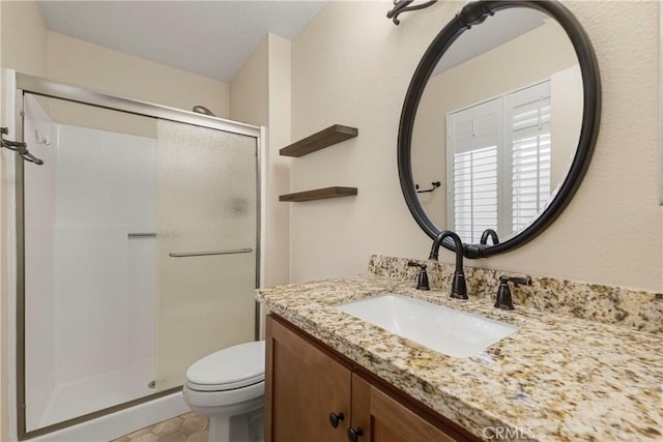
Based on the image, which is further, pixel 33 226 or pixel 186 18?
pixel 186 18

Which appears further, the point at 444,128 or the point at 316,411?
the point at 444,128

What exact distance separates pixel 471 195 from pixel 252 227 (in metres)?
1.41

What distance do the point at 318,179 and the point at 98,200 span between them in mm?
1648

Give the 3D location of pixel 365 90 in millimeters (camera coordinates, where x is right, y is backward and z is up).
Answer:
(162, -1387, 628)

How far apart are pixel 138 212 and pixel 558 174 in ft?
8.34

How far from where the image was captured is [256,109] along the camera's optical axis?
211 centimetres

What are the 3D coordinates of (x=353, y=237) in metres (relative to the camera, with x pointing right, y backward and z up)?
(0.11, -1.45, -0.08)

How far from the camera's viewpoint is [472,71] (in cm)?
99

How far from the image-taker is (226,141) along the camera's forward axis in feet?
6.21

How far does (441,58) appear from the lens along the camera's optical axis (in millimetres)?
1062

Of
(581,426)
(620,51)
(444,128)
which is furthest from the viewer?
(444,128)

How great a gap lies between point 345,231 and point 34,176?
1622 mm

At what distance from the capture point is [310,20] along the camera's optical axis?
5.89 ft

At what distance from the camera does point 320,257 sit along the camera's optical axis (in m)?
1.68

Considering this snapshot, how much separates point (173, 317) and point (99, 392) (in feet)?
2.22

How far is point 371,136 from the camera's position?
1.35m

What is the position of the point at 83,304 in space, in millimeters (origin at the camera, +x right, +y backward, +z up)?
(-1708, -1984, -578)

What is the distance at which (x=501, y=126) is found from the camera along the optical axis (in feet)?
2.97

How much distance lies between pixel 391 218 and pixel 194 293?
52.4 inches

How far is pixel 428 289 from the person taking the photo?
3.32ft

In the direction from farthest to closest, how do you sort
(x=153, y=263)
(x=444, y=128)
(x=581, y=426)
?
(x=153, y=263) > (x=444, y=128) > (x=581, y=426)
